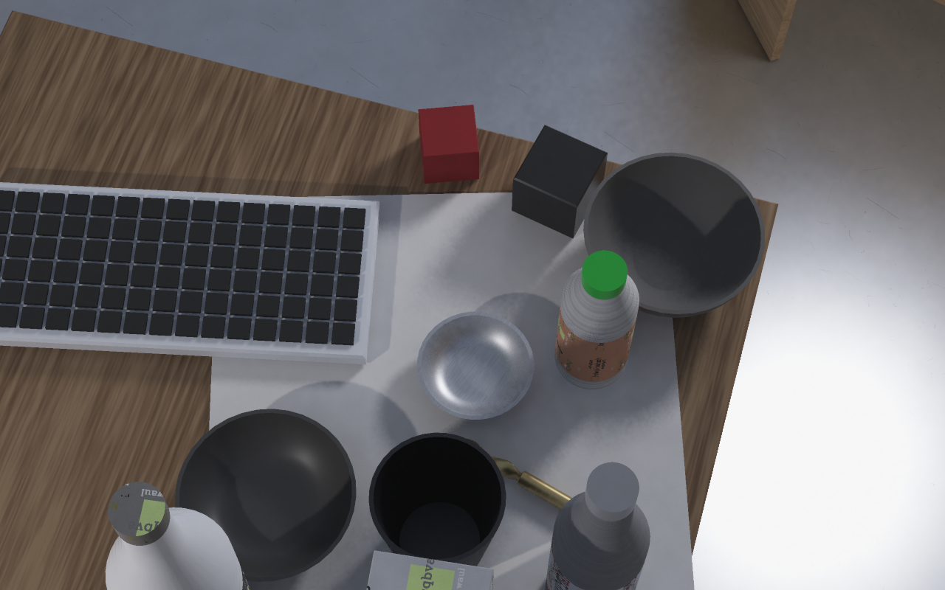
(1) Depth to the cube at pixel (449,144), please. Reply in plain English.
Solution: The cube at pixel (449,144) appears at a camera distance of 1.31m.
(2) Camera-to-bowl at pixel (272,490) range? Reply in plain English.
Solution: In this image, the depth of the bowl at pixel (272,490) is roughly 1.23m.
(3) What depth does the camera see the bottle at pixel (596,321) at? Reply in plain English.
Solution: The z-distance from the camera to the bottle at pixel (596,321) is 1.17m.
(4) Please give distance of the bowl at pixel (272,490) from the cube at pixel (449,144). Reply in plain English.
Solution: distance from the bowl at pixel (272,490) to the cube at pixel (449,144) is roughly 0.29m
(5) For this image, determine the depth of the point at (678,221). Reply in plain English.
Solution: From the look of it, the point at (678,221) is 1.32m from the camera.
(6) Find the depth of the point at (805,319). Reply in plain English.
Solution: The camera is separated from the point at (805,319) by 2.33m.
